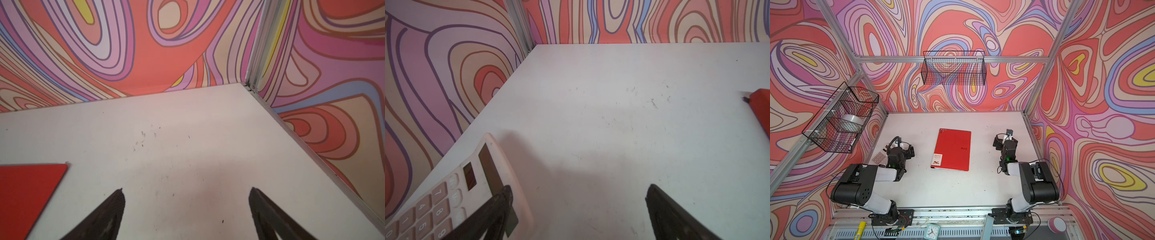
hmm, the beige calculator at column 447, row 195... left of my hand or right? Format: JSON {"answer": "left"}
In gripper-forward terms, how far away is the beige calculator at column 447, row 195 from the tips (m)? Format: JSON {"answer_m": 0.036}
